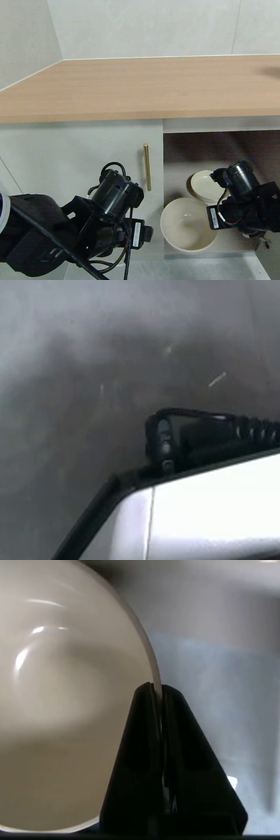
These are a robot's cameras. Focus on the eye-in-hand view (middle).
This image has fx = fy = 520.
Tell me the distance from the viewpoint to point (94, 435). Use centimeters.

65.8 centimeters

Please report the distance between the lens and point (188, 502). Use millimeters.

440 millimeters

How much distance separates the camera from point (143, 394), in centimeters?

65.6 centimeters

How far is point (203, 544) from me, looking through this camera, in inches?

17.8 inches

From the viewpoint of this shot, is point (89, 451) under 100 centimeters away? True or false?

true

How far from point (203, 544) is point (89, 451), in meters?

0.249 meters

